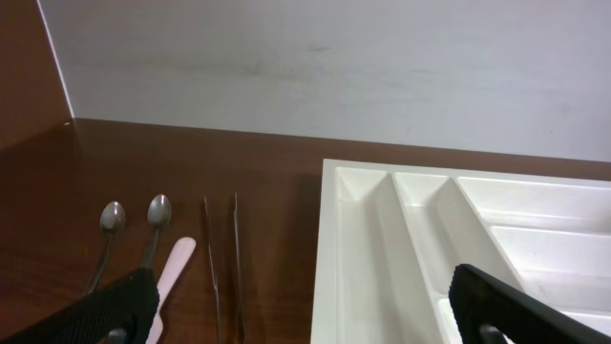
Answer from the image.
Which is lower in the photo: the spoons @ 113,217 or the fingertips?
The fingertips are lower in the photo.
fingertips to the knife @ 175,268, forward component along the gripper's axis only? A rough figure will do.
Roughly 166 millimetres ahead of the tips.
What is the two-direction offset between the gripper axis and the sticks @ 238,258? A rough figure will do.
Go 73 millimetres left and 156 millimetres down.
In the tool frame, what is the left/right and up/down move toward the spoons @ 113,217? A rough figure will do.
The gripper should go 227 millimetres left and 134 millimetres down.
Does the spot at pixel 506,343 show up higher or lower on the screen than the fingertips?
In the image, the spot at pixel 506,343 appears lower than the fingertips.
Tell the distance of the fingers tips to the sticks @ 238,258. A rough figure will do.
About 253 millimetres.
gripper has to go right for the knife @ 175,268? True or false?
false
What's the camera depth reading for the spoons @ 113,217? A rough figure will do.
Roughly 361 millimetres from the viewpoint.
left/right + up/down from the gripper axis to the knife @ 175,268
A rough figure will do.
The alignment correction needed for the knife @ 175,268 in the tool frame is 133 millimetres left and 151 millimetres down.
